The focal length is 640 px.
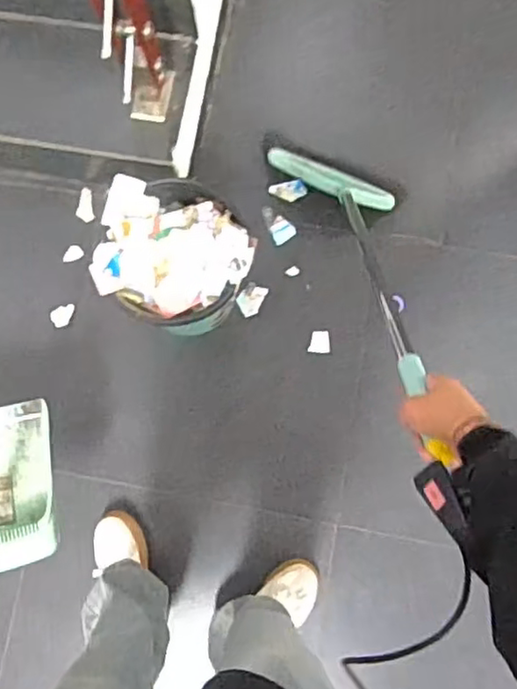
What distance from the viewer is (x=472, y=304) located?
1515 millimetres

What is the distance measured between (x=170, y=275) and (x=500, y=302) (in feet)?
2.65

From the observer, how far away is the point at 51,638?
3.886 ft

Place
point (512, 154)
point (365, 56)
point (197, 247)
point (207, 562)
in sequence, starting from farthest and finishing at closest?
point (365, 56) → point (512, 154) → point (207, 562) → point (197, 247)

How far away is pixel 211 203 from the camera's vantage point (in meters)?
1.09

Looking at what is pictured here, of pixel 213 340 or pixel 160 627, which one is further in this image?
pixel 213 340

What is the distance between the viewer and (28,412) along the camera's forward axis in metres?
1.04

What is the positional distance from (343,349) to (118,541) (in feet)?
1.94

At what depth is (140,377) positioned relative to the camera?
1.31 meters

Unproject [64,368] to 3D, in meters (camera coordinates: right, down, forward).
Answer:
(-0.400, 0.049, 1.302)

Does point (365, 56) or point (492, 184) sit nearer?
point (492, 184)

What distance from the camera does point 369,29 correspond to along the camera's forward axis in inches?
63.91

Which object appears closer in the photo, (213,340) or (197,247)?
(197,247)

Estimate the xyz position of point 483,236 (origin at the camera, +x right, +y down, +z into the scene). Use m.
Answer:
(0.505, -0.244, 1.491)

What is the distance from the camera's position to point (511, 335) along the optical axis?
151.1cm

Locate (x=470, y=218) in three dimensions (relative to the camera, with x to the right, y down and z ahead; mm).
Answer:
(475, -284, 1480)

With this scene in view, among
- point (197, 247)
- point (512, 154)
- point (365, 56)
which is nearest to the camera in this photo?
point (197, 247)

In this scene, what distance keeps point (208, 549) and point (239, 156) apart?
830 mm

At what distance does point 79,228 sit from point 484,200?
2.938ft

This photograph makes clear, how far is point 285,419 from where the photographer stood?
4.382ft

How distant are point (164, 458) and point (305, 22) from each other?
117.5 cm

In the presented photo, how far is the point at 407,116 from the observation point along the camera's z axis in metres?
1.55

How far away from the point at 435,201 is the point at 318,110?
1.376 ft
